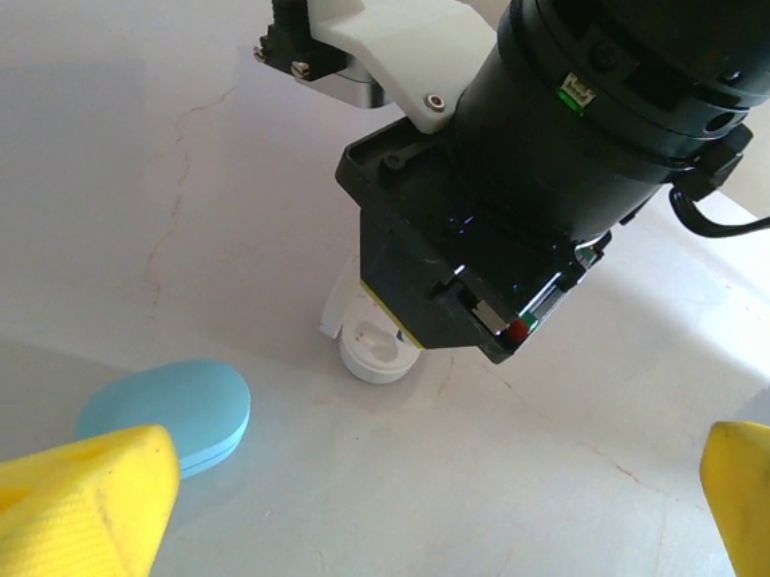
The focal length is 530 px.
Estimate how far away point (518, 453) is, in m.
0.264
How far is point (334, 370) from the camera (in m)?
0.259
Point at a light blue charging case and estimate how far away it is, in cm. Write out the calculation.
Position in the image: (197, 396)
Opposite edges: (108, 385), (241, 435)
Apparent size = √((241 − 108)² + (435 − 385)²) = 142 px
Actual size ≈ 5.1 cm
Distance = focal length × actual size / apparent size = 530 × 5.1 / 142 = 19.0 cm
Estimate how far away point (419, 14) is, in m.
0.165
